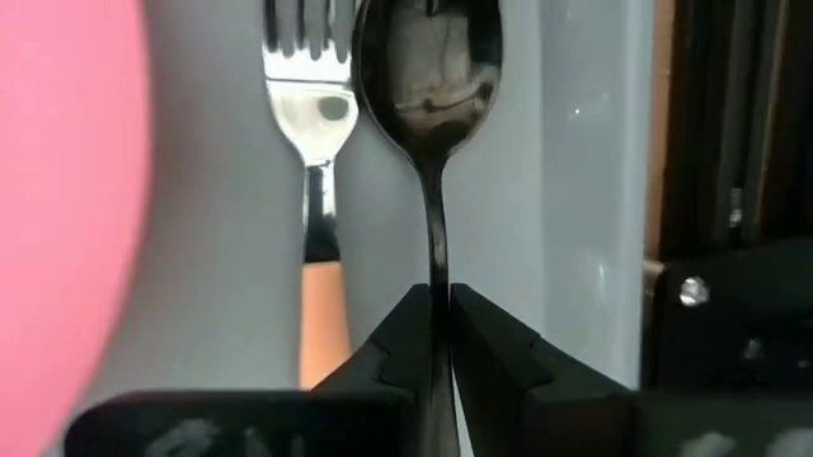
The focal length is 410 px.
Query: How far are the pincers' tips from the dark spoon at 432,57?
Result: approx. 6.0 cm
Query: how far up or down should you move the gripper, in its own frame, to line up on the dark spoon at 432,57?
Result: 5.9 cm up
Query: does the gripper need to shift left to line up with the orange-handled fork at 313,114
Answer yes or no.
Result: yes
